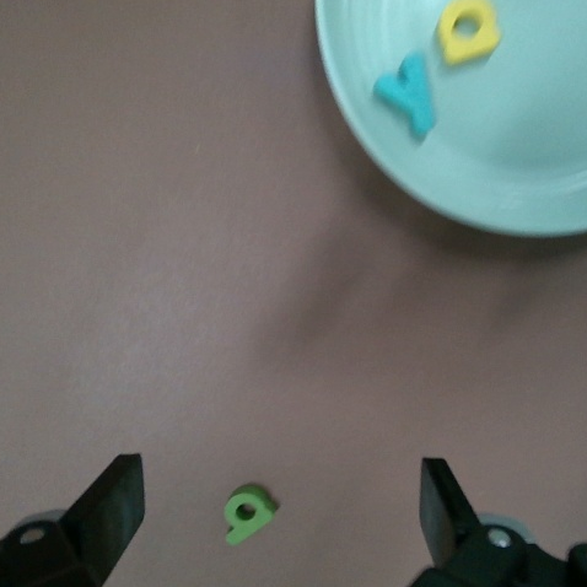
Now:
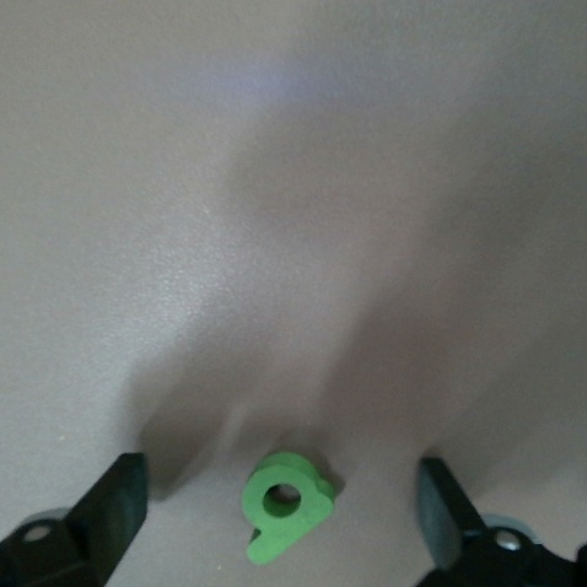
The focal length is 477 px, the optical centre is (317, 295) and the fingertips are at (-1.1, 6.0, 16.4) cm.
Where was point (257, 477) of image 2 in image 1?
[233, 499]
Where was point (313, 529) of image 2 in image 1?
[262, 527]
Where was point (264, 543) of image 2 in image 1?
[235, 534]
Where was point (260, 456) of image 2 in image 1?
[236, 485]
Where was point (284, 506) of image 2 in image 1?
[246, 515]
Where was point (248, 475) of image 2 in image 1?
[228, 498]
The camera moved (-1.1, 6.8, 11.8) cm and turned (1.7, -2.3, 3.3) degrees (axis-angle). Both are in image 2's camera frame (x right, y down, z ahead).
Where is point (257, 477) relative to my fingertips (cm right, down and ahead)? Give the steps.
Match in image 1: (233, 499)
Lens distortion: small
Without the rotation = (233, 499) rotated by (-1.7, 2.3, -3.3) degrees = (264, 519)
Shift in y = 519 − 477 = 42 px
Pixels from centre = 519 − 295 = 224 px
Depth = (focal length × move down − pixels from centre × move ahead) ÷ shift = (477 × 6.8 − 224 × 11.8) ÷ 42 = (3243.6 − 2643.2) ÷ 42 = 600.4 ÷ 42 = 14.3 cm
Right of the camera = (x − centre x) × depth ÷ focal length = (257 − 317) × 14.3 ÷ 477 = -1.8 cm
Down from the camera = (y − centre y) × depth ÷ focal length = (477 − 295) × 14.3 ÷ 477 = 5.5 cm
Offset = (right, down, depth) − fingertips = (-1.8, 5.5, 14.3) − (-1.1, 6.0, 16.4) = (-0.7, -0.5, -2.1) cm
Is that point where the fingertips would close? yes
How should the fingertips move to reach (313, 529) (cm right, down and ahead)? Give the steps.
Match in image 1: (262, 527)
Lens distortion: small, but the point shifts too little to triangulate reliably
Depth ≈ 15.0 cm
Right of the camera = (x − centre x) × depth ÷ focal length = (313 − 317) × 15.0 ÷ 477 = -0.1 cm
Down from the camera = (y − centre y) × depth ÷ focal length = (529 − 295) × 15.0 ÷ 477 = 7.4 cm
Offset = (right, down, depth) − fingertips = (-0.1, 7.4, 15.0) − (-1.1, 6.0, 16.4) = (1.0, 1.4, -1.4) cm
Is that point where the fingertips would close? maybe
